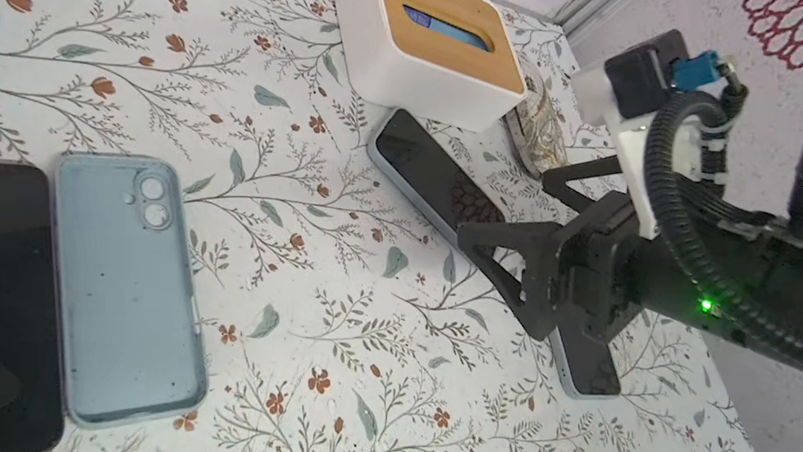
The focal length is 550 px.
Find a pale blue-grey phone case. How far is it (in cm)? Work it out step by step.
Position in the image: (128, 311)
Edge pixels: (113, 156), (139, 415)
Apparent size = √((139 − 113)² + (415 − 156)²) = 260 px
True size ≈ 14.9 cm
Distance from the camera = focal length × true size / apparent size = 550 × 14.9 / 260 = 31.5 cm
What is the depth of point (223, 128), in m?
0.403
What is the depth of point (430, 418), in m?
0.390
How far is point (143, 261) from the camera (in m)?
0.330
